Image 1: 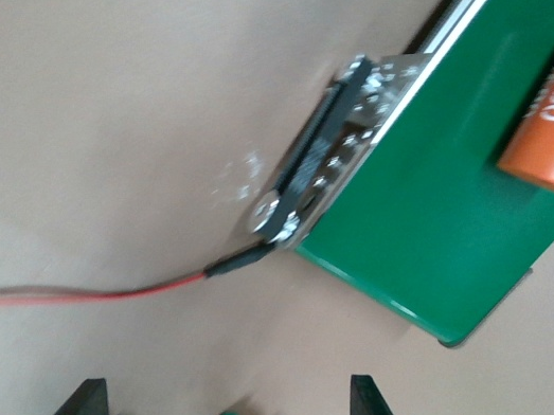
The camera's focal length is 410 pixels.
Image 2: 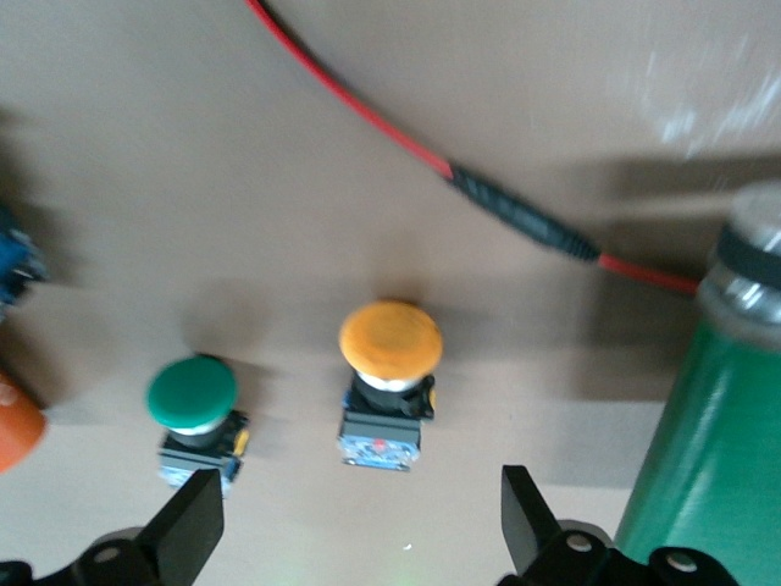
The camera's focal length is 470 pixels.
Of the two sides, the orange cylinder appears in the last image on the left.
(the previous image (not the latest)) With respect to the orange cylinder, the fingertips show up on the left side of the frame.
